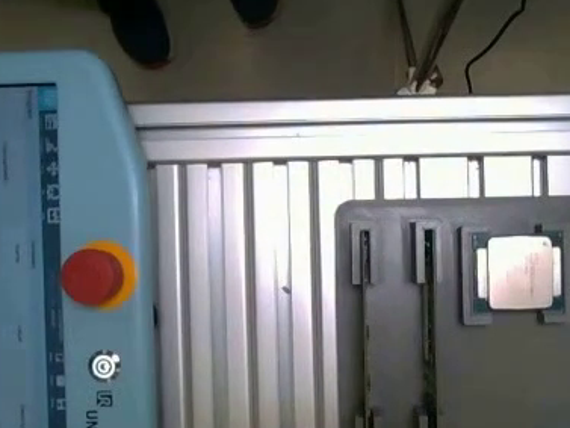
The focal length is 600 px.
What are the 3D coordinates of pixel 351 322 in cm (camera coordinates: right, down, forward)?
(4.0, 6.6, 35.3)

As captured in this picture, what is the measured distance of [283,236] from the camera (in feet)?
1.209

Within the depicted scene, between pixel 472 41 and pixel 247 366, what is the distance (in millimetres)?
1026

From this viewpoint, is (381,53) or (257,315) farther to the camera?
(381,53)

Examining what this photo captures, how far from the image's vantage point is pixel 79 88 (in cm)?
33.9

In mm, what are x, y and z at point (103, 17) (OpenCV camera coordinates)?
(-369, -400, 1284)

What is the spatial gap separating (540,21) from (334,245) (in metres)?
1.045

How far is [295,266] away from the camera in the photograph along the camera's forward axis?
365 millimetres

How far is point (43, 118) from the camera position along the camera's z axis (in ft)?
1.124

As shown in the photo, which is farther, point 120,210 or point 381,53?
point 381,53

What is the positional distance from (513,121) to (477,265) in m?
0.095

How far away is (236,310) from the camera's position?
36.6 centimetres

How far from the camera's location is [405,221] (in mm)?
353

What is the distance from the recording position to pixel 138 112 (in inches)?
14.77

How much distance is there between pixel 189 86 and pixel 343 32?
0.330 metres

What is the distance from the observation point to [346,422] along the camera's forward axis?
0.351 meters

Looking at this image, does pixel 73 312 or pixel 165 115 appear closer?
pixel 73 312

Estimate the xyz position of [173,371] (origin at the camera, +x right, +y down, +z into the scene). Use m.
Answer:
(-0.068, 0.097, 0.367)

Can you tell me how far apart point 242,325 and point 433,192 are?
142 millimetres

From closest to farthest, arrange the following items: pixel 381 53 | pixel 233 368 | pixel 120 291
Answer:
pixel 120 291 < pixel 233 368 < pixel 381 53

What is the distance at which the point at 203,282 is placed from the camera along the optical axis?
369mm

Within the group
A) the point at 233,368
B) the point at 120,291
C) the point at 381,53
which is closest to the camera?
the point at 120,291

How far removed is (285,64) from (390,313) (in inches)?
37.52
